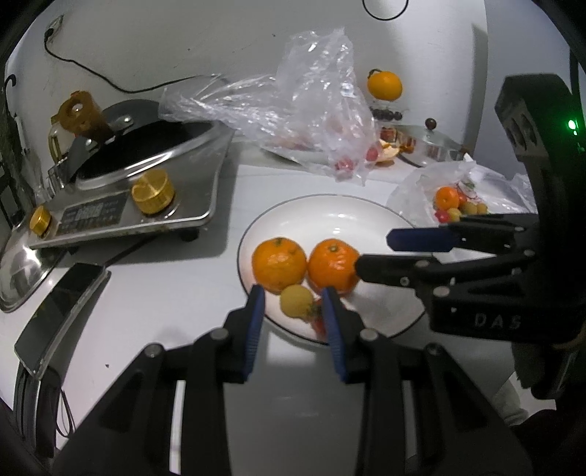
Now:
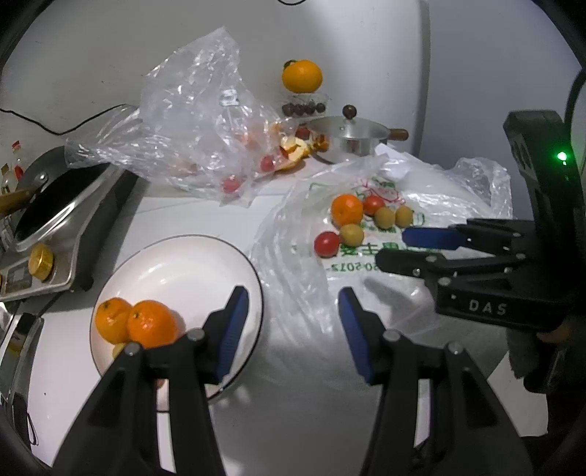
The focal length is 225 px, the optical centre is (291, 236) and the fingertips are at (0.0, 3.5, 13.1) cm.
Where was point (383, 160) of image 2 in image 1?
[471, 165]
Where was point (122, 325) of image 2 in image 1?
[302, 263]
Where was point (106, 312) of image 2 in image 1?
[278, 248]
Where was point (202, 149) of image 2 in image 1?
[325, 128]
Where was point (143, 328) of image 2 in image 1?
[334, 266]
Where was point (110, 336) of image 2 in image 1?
[283, 275]
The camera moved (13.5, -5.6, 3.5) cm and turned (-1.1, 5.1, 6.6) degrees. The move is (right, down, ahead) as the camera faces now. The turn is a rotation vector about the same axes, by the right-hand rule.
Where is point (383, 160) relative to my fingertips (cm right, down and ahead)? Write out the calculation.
In image 1: (471, 165)
Lens distortion: too large to triangulate
Estimated depth ≈ 24.0 cm
Right of the camera ≈ 10.9 cm
Down from the camera ≈ -9.1 cm
From the fingertips = (right, down, depth) - fingertips = (10.9, -9.1, 24.0) - (0.0, 3.5, 13.1) = (10.9, -12.6, 10.9) cm
Would closing now pinch that exact spot? no
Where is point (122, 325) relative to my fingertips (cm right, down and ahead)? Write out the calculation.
In image 1: (302, 263)
Lens distortion: too large to triangulate
Estimated depth ≈ 13.6 cm
Right of the camera ≈ -14.0 cm
Down from the camera ≈ 7.4 cm
From the fingertips = (right, down, depth) - fingertips = (-14.0, 7.4, 13.6) - (0.0, 3.5, 13.1) = (-14.0, 3.9, 0.5) cm
Would closing now pinch that exact spot? no
